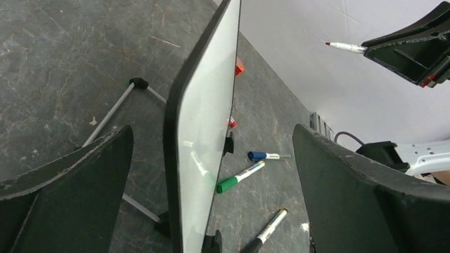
is the blue marker seen at (256, 156) more right than the gripper fingers
a) Yes
b) No
a
Along the line the hand is pointing, how far ahead of the fingertips does the blue marker seen at (256, 156) lie?
a) 0.139 m
b) 0.816 m
c) 0.452 m
d) 0.250 m
a
